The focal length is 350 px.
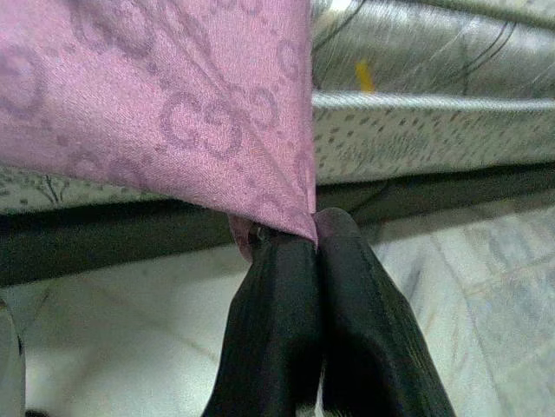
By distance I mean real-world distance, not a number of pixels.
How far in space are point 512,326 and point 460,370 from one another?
184 mm

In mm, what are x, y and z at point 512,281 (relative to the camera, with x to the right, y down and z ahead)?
(540, 173, 810)

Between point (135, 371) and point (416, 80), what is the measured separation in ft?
1.568

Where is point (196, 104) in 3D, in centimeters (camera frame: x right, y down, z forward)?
(-1.9, -2.3, 8.1)

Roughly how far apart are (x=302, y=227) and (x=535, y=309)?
95.4 centimetres

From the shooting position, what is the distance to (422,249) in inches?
29.73

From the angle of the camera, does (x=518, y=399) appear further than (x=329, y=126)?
Yes

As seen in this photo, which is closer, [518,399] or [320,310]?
[320,310]

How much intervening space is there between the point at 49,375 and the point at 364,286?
1.691 ft

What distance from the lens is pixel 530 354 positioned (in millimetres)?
749

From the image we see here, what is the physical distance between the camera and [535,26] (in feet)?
0.928

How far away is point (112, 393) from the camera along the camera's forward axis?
1.490 feet

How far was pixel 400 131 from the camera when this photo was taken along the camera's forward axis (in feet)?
1.108

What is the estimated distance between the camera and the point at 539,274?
2.772 ft

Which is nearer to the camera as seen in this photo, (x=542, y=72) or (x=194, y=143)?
(x=194, y=143)

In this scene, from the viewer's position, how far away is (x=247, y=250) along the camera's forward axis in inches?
3.35

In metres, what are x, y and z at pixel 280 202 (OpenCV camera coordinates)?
(0.001, -0.001, 0.076)

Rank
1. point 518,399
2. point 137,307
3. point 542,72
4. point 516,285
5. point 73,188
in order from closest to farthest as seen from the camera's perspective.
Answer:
point 73,188
point 542,72
point 137,307
point 518,399
point 516,285

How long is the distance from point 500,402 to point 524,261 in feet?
1.104

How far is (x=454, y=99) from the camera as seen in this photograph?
1.009ft

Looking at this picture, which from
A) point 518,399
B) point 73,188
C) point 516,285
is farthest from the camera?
point 516,285

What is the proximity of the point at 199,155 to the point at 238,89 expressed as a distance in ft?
0.111

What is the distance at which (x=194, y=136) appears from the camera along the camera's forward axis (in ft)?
0.254
